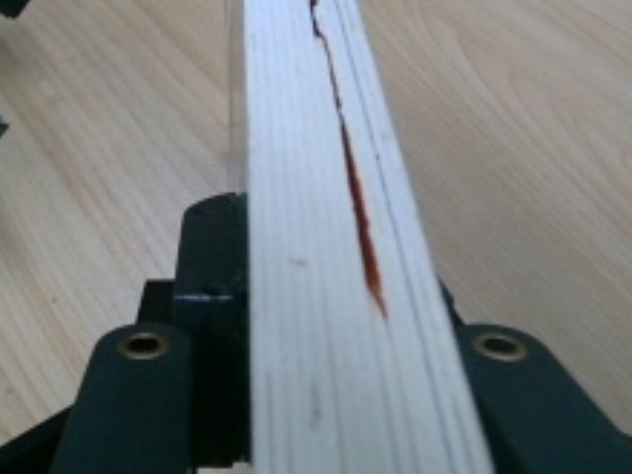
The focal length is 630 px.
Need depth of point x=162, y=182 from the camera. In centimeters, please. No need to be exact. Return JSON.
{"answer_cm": 23}
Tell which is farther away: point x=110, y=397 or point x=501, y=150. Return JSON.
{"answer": "point x=501, y=150"}
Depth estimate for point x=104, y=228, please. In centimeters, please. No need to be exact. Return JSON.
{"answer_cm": 21}
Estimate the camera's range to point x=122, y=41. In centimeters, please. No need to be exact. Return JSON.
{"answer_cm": 27}
